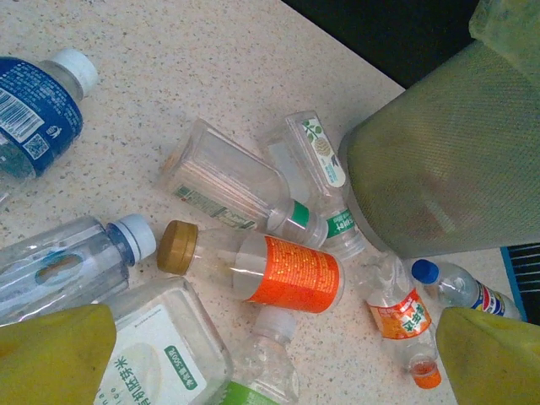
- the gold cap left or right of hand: Left
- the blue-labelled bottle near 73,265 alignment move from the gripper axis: 12 cm to the left and 4 cm down
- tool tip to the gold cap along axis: 13 cm
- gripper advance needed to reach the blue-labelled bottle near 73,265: 8 cm
